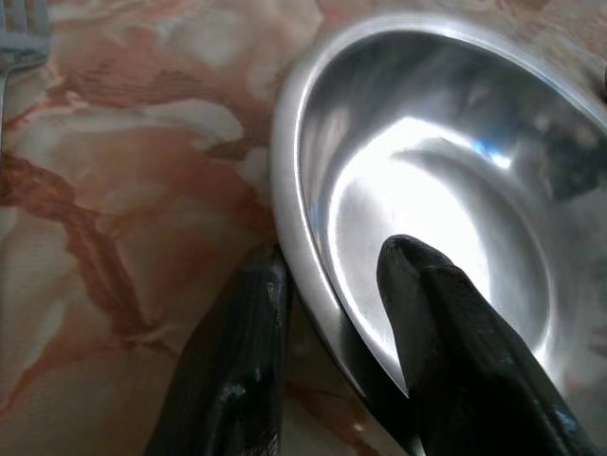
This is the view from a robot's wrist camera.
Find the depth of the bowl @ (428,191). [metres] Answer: It's roughly 0.169 m from the lens.
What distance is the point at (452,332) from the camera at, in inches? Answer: About 2.5 in from the camera.
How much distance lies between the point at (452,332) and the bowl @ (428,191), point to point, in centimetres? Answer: I'd say 11.5 cm.
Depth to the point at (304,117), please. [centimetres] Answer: About 11.2 cm from the camera.
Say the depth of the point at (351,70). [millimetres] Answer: About 133 mm.
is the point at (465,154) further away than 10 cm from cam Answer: Yep
